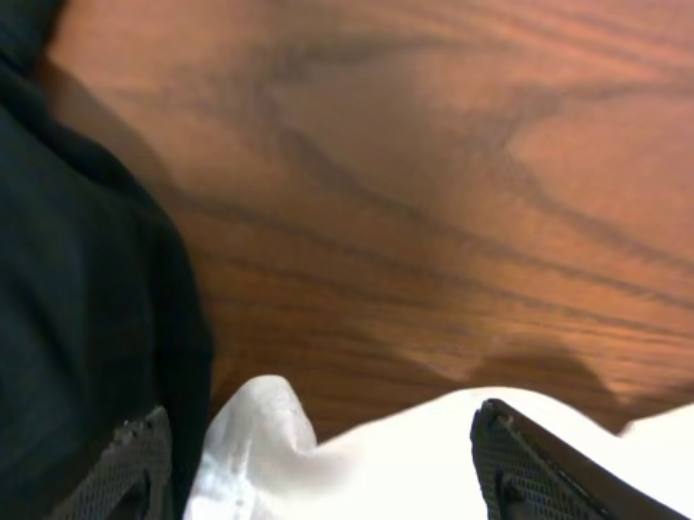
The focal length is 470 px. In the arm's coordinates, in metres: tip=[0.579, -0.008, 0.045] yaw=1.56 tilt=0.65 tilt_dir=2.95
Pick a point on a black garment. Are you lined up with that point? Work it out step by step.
Black garment: at (32, 330)
Where the gripper would land, going straight down: (297, 400)
Error right in the picture ~ -0.071 m
Error up in the picture ~ 0.019 m
Picture right, in the arm's axes = (cos(yaw), sin(yaw)) = (cos(1.56), sin(1.56)) = (0.011, 1.000)
Picture up, in the arm's axes = (-sin(yaw), cos(yaw)) = (-1.000, 0.011)
Move = error right * picture right + error up * picture up = -0.071 * (0.011, 1.000) + 0.019 * (-1.000, 0.011) = (-0.020, -0.071) m
New position = tip + move = (0.579, -0.008) + (-0.020, -0.071) = (0.559, -0.079) m
Length of the move = sqrt((-0.020)**2 + (-0.071)**2) = 0.074 m
Lined up (within 0.02 m)? 0.074 >= 0.02, so no
